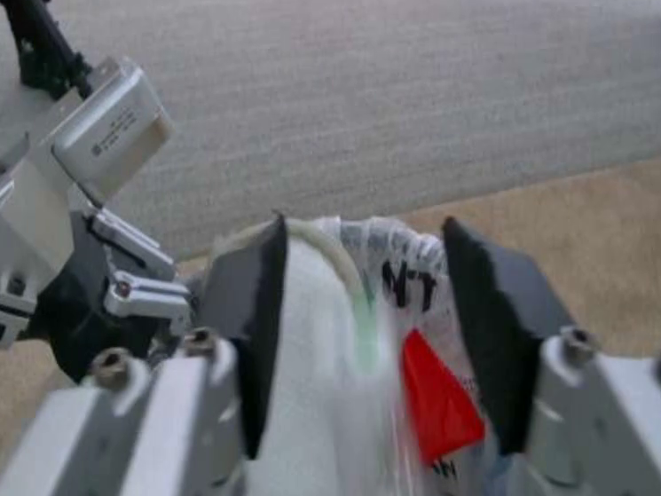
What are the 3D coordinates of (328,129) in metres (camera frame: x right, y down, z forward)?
(-0.005, -0.216, 1.032)

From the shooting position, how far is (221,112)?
3.548 feet

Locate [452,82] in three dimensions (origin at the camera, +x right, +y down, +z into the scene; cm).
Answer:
(34.2, -34.9, 119.0)

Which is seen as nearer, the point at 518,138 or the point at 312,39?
the point at 518,138

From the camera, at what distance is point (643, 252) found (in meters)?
0.731

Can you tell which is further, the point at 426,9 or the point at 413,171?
the point at 426,9

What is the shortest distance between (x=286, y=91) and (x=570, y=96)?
0.761m

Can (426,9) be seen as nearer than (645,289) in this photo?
No

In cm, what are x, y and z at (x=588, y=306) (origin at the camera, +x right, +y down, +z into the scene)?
(40.6, 6.9, 66.1)

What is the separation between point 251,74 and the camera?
1.223 m

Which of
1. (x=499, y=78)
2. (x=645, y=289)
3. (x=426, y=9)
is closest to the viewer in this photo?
(x=645, y=289)

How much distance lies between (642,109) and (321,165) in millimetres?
838

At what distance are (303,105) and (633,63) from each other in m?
0.991

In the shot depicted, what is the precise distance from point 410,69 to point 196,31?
705mm

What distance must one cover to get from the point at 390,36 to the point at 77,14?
1126mm

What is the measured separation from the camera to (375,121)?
41.55 inches

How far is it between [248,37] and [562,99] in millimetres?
950

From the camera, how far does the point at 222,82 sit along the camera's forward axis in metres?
1.190

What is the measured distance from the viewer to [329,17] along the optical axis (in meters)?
1.514

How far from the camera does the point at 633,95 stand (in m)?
1.120

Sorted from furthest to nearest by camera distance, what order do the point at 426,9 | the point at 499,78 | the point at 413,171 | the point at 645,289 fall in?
the point at 426,9
the point at 499,78
the point at 413,171
the point at 645,289

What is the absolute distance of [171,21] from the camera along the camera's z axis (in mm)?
1446

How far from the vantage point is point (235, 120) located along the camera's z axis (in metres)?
1.056
